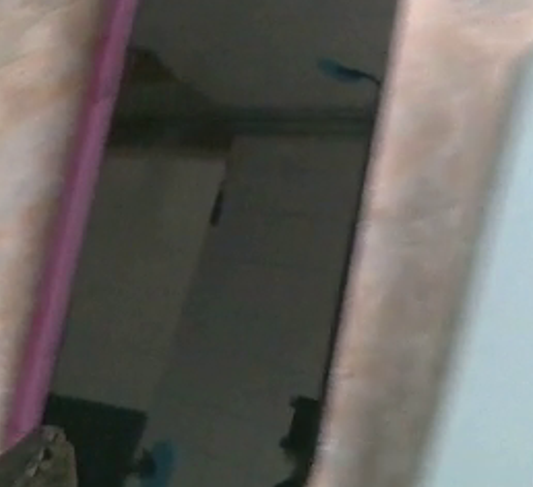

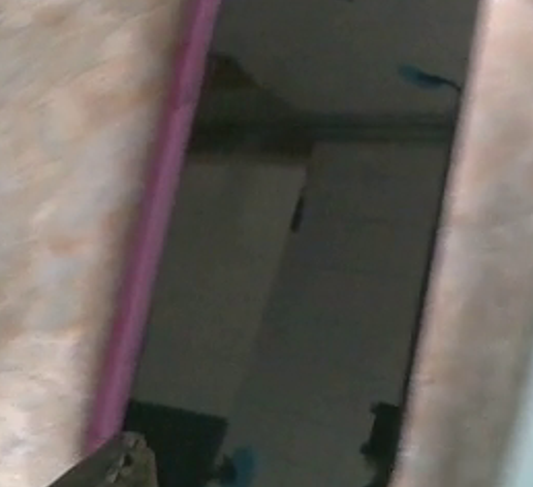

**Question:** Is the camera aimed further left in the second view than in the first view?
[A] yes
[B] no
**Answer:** A

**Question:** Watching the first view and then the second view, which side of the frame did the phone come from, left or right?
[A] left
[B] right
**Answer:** A

